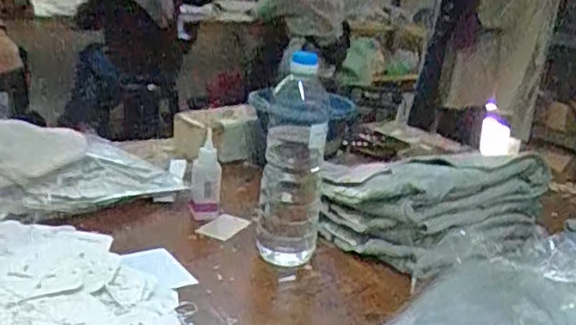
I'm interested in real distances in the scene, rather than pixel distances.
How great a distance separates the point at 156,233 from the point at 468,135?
6.908ft

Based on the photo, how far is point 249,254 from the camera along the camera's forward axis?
0.83 meters

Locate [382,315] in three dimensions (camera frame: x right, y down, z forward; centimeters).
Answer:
(10.7, 17.3, 70.6)

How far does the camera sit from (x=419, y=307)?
2.382 ft

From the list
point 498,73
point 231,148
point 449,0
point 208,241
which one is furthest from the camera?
point 498,73

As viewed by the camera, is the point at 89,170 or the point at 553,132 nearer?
the point at 89,170

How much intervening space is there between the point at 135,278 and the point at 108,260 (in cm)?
3.5

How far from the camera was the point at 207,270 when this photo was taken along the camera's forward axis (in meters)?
0.79

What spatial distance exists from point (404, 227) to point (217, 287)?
0.25m

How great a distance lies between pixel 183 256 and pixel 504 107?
6.247 ft

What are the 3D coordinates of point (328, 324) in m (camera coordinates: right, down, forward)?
(0.045, 0.178, 0.687)

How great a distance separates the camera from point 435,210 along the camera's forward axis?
80.0 cm

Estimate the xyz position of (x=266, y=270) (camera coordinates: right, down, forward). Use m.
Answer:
(-0.027, 0.137, 0.797)

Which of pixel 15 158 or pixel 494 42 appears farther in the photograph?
pixel 494 42

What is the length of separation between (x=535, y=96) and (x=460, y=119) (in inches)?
14.09

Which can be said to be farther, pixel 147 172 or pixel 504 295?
pixel 147 172

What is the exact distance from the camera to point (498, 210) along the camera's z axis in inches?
33.46

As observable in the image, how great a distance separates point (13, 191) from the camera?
80.1 centimetres

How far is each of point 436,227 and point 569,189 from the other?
0.48 metres

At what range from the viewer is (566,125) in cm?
229.0

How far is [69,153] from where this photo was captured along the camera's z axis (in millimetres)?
870

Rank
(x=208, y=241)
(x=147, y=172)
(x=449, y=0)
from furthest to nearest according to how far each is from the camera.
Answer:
(x=449, y=0), (x=147, y=172), (x=208, y=241)

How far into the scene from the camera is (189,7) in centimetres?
277.0
